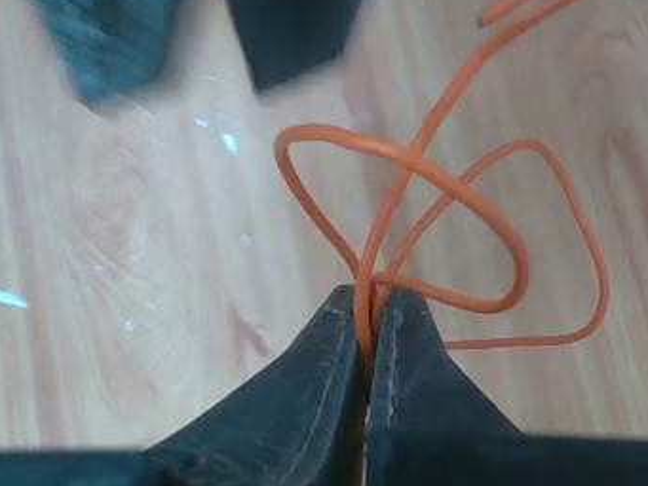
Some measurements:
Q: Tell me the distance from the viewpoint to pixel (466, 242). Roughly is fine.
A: 31 cm.
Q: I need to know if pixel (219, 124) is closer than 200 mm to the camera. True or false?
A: False.
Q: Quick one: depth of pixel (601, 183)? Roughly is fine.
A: 31 cm.
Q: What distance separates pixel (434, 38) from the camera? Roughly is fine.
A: 32 cm.
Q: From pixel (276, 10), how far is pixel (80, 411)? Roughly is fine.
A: 24 cm.
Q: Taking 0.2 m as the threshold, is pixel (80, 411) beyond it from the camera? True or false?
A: True.
